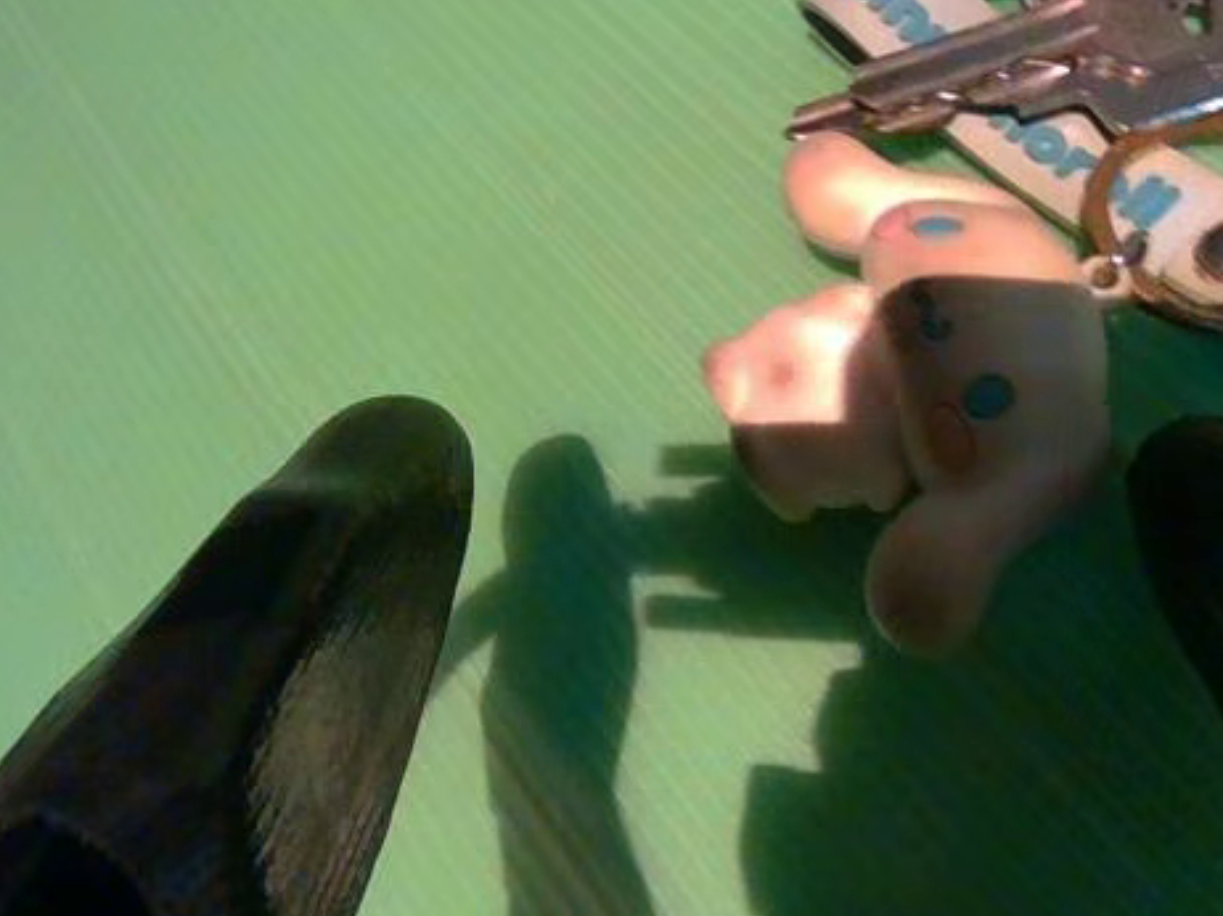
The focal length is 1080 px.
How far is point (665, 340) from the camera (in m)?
0.132
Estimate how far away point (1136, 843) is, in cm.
9.6
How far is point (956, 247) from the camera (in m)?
0.104
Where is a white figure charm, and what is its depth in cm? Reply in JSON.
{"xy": [946, 377], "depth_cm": 10.0}
